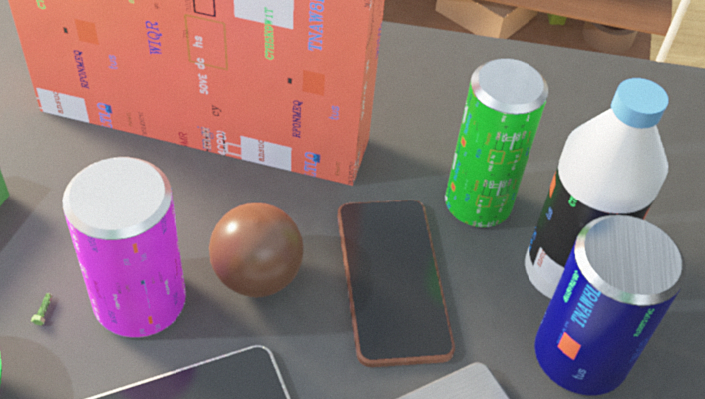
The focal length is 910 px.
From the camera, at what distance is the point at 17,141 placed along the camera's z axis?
2.420ft

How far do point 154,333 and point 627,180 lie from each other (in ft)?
1.087

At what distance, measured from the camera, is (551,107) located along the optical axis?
0.801 m

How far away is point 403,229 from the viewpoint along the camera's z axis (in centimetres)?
69.4

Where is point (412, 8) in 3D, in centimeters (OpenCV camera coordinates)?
(13.1, -41.9, 199.8)

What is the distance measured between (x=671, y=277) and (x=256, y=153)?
13.24 inches

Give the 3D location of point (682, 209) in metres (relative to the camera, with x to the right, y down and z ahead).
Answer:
(0.264, 0.008, 0.735)

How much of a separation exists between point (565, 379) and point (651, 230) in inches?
4.74

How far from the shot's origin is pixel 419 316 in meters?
0.645

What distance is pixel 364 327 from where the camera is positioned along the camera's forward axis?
63.7 cm

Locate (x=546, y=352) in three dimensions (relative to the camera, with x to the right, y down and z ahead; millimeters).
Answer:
(131, 103, 615)

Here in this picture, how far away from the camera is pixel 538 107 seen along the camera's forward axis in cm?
61.3

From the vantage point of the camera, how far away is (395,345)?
2.064 feet

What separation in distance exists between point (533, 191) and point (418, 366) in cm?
19.2

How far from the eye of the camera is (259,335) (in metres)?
0.637

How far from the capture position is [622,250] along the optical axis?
55.0cm
